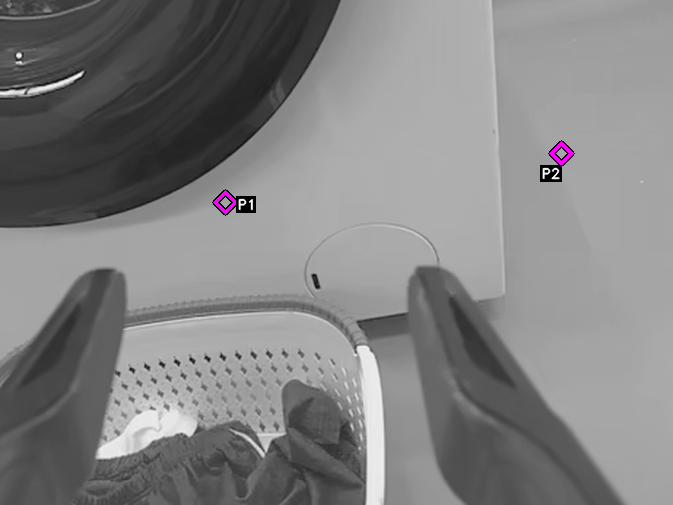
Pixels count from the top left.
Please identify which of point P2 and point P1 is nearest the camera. point P1
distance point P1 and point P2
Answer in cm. 45.2
